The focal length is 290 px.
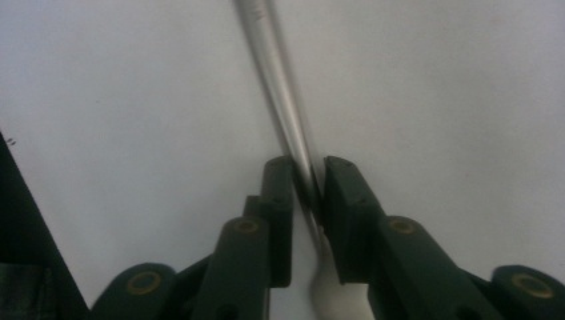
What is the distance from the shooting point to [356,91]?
0.111 metres

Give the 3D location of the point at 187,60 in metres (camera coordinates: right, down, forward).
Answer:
(-0.036, -0.038, 0.109)

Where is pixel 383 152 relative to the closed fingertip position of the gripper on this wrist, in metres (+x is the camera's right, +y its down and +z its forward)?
(0.030, -0.009, 0.000)

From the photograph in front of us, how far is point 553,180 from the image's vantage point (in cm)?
11.4

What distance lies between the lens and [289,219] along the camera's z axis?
0.230 feet

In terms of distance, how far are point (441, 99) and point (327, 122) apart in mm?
46

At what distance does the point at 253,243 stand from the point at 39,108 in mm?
104

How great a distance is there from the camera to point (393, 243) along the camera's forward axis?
0.200ft

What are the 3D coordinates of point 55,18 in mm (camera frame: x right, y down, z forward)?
(-85, -53, 107)

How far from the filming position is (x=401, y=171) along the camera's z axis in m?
0.113

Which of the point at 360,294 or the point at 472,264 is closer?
the point at 360,294

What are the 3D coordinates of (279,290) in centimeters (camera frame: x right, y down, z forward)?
(-0.1, 5.1, 11.3)

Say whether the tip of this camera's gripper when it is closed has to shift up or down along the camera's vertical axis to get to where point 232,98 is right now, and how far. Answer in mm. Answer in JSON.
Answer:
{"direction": "up", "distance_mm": 30}

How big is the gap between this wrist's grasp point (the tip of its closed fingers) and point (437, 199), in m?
0.053

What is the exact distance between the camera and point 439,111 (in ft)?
0.369

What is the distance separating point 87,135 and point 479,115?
0.496 feet

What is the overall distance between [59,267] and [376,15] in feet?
0.512

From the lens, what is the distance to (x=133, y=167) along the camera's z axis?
110 millimetres

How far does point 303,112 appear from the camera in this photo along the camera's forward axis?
108 mm

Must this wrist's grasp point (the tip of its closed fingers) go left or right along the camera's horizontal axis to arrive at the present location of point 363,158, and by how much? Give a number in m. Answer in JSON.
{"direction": "right", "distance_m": 0.023}

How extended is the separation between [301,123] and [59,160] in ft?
0.303

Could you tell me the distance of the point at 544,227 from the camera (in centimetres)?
11.5

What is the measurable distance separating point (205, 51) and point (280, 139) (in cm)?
4.5
